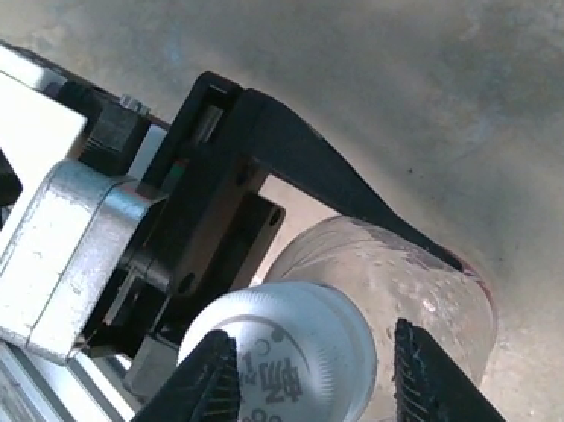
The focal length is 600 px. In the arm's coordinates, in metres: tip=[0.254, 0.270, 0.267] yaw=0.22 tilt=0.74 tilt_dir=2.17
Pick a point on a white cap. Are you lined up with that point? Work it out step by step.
White cap: pixel (277, 381)
Going straight down, the gripper lands at: (331, 353)
Gap right in the image ≈ -0.009 m
Gap up in the image ≈ -0.005 m
Image right, in the arm's axes = (cos(yaw), sin(yaw)) = (cos(0.22), sin(0.22)) = (0.976, 0.218)
Image up, in the arm's axes = (-sin(yaw), cos(yaw)) = (-0.218, 0.976)
Move = gap right × image right + gap up × image up = -0.009 × (0.976, 0.218) + (-0.005) × (-0.218, 0.976) = (-0.008, -0.007) m
Goal = tip + move = (0.254, 0.270) + (-0.008, -0.007) = (0.246, 0.263) m
Distance to move = √((-0.008)² + (-0.007)²) = 0.011 m
Lined up (within 0.02 m)? 0.011 < 0.02, so yes
